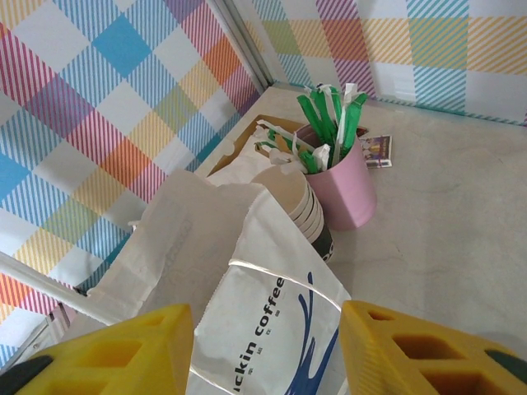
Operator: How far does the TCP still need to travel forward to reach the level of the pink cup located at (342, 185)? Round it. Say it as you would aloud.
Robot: Thirteen inches
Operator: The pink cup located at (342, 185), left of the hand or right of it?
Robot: Right
